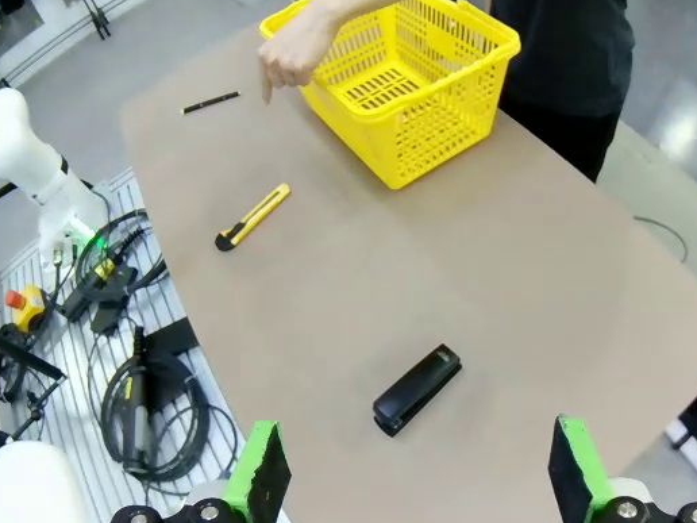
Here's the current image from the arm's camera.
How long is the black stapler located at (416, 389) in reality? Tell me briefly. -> The maximum extent of the black stapler located at (416, 389) is roughly 0.118 m.
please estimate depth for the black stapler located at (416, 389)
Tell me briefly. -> The black stapler located at (416, 389) appears at a camera distance of 0.527 m.
